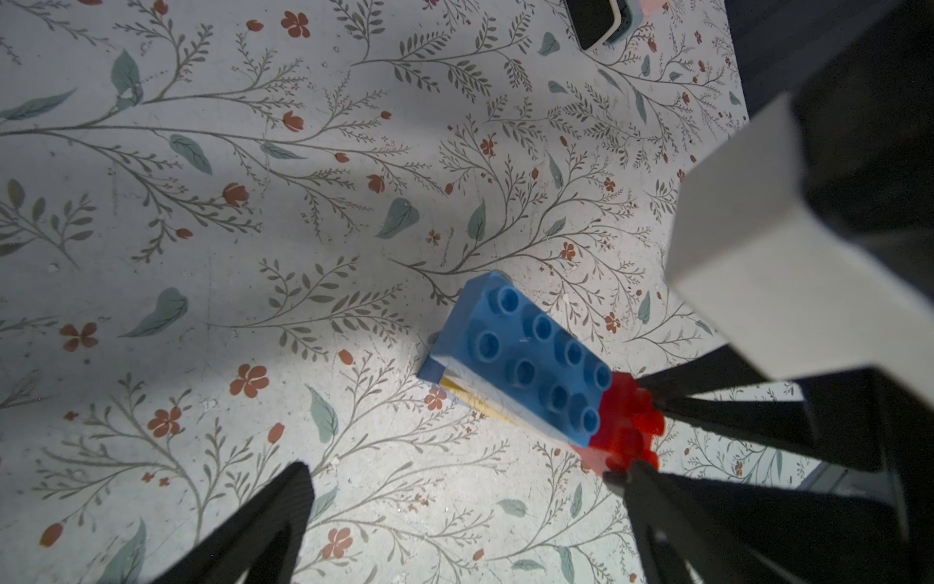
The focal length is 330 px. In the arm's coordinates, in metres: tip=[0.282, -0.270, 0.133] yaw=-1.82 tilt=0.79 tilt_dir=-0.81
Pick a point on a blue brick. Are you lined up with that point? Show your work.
Blue brick: pixel (504, 347)
Spot straight below the gripper: (374, 415)
Offset right in the image ~ 0.014 m
Offset up in the image ~ 0.034 m
Image right, in the arm's axes = (cos(yaw), sin(yaw)) = (cos(-1.82), sin(-1.82)) = (-0.247, -0.969)
Image up, in the arm's axes = (-sin(yaw), cos(yaw)) = (0.969, -0.247)
Move = offset right * image right + offset up * image up = 0.014 * (-0.247, -0.969) + 0.034 * (0.969, -0.247) = (0.029, -0.022) m
Target = tip + move = (0.282, -0.270) + (0.029, -0.022) = (0.311, -0.292) m
Length of the move = sqrt(0.029**2 + (-0.022)**2) = 0.036 m
Lined up (within 0.02 m)? 0.036 >= 0.02, so no
